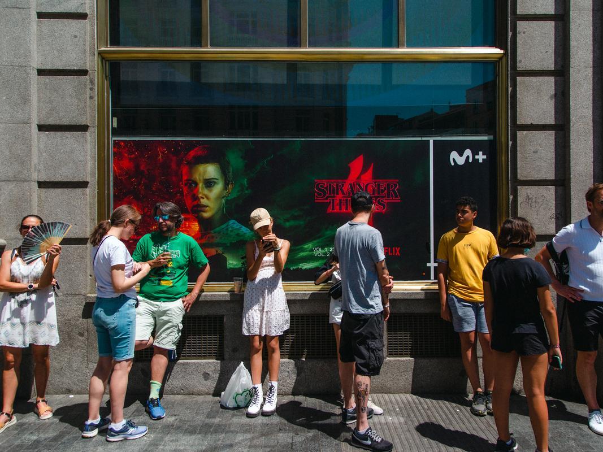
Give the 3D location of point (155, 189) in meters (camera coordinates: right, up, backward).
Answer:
(-1.73, 0.43, -6.20)

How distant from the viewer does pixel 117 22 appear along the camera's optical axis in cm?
619

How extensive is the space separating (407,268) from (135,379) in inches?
133

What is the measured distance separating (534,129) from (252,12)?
3.58 m

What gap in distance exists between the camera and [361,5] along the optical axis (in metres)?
6.26

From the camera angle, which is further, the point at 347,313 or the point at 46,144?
the point at 46,144

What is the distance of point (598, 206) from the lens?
189 inches

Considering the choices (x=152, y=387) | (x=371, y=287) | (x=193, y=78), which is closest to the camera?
(x=371, y=287)

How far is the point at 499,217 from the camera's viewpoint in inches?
238

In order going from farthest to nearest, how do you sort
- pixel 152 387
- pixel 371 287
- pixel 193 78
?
pixel 193 78
pixel 152 387
pixel 371 287

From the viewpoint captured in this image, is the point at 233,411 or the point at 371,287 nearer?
the point at 371,287

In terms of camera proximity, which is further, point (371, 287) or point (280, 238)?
point (280, 238)

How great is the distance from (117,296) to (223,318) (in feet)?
5.26

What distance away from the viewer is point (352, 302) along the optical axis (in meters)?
4.46

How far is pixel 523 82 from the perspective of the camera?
19.4 feet

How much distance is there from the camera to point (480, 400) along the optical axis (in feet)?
17.2

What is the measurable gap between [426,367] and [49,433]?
390 cm

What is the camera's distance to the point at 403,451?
14.5 feet

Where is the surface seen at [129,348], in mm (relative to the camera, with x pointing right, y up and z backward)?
(-1541, -1099, -4696)

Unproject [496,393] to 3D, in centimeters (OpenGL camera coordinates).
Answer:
(157, -135, -415)

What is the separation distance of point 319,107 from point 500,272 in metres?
3.17

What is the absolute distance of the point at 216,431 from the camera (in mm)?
4830

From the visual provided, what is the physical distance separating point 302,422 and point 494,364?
1.95 metres
